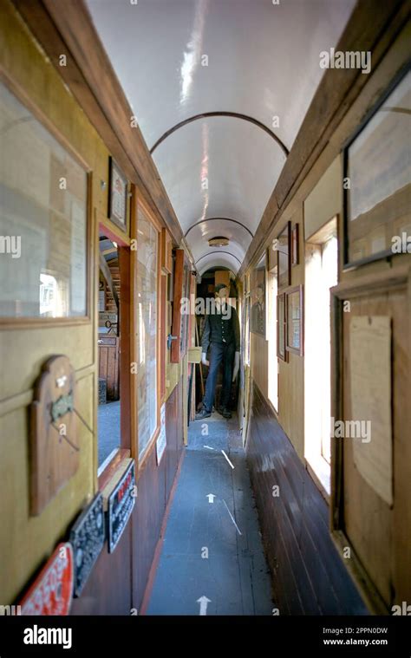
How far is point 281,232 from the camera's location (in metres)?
2.26

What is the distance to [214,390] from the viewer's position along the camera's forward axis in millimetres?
6746

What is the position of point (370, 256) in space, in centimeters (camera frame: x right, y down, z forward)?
(47, -21, 92)

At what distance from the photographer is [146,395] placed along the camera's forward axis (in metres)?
2.02

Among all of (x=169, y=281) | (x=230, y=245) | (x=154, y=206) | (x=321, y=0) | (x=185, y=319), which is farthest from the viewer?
(x=230, y=245)

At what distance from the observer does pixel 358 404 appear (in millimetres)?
1009

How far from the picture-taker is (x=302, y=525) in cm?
166

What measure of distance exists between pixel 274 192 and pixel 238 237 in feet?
8.52

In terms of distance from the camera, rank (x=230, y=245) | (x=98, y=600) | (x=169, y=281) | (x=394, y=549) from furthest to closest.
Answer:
(x=230, y=245) → (x=169, y=281) → (x=98, y=600) → (x=394, y=549)

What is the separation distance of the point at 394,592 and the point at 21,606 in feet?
2.80

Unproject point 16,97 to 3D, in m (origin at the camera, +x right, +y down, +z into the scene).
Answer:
(-0.41, -0.50, 0.71)

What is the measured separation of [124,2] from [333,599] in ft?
6.98

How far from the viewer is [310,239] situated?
1.56 meters

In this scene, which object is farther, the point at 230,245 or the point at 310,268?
the point at 230,245

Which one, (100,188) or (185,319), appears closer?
(100,188)

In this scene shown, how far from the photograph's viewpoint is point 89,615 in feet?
3.65

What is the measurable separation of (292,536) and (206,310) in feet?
18.9

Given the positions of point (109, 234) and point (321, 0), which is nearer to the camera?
point (321, 0)

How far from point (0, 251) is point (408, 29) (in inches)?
39.7

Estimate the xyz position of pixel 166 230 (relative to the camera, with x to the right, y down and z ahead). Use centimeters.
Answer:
(-33, -82, 272)

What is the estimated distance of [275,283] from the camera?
3.11 meters

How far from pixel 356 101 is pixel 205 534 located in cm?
319

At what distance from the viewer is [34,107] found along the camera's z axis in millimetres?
772
